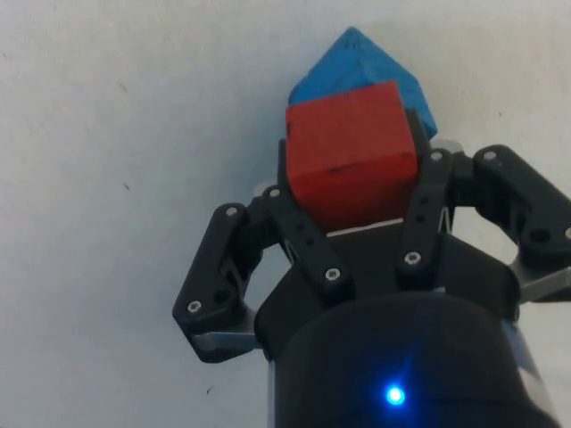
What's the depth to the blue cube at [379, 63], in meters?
0.25 meters.
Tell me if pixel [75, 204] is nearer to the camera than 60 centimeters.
Yep.
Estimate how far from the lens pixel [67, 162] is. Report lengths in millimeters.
324 millimeters.
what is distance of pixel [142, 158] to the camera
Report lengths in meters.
0.32 meters.
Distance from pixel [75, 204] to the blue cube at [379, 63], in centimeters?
21 centimeters.
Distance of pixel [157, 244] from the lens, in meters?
0.37 meters.
